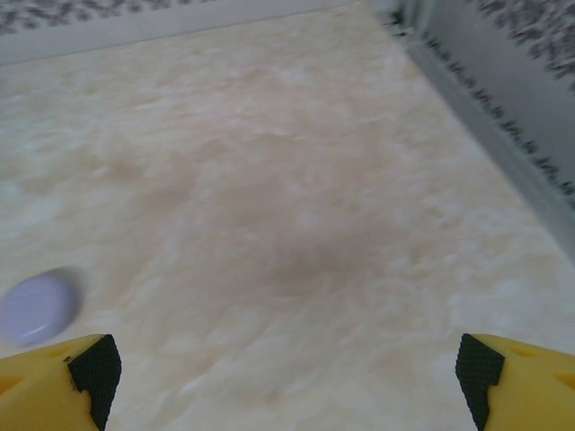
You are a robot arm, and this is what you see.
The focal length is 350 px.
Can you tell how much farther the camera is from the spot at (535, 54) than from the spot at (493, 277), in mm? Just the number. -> 85
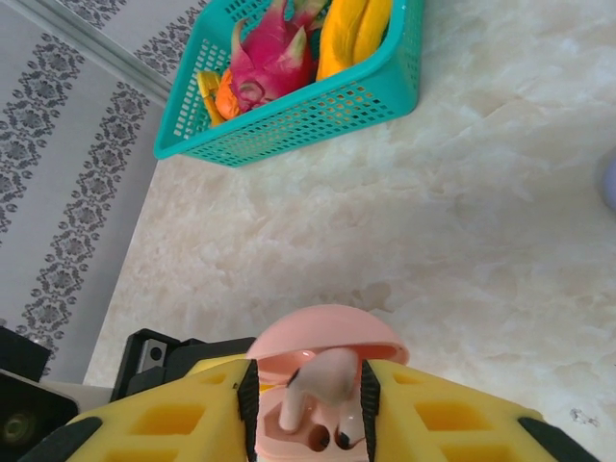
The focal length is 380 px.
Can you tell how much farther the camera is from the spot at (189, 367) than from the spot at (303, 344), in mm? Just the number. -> 40
